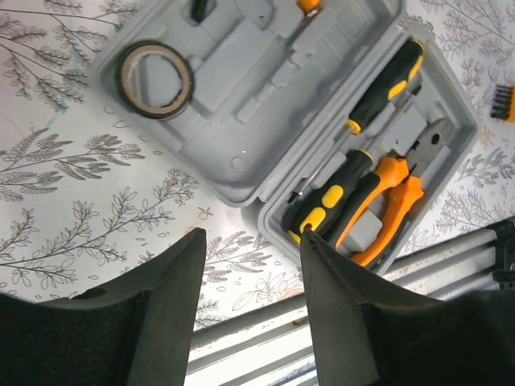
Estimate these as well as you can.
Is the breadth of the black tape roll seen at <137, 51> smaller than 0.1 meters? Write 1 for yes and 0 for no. 1
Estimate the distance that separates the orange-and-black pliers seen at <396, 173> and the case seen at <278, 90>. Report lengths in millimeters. Roughly 112 millimeters
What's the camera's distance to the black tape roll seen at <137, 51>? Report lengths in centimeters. Roughly 18.1 centimeters
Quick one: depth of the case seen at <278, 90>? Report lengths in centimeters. Roughly 21.7 centimeters
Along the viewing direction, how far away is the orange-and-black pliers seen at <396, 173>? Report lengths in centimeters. Roughly 24.2 centimeters
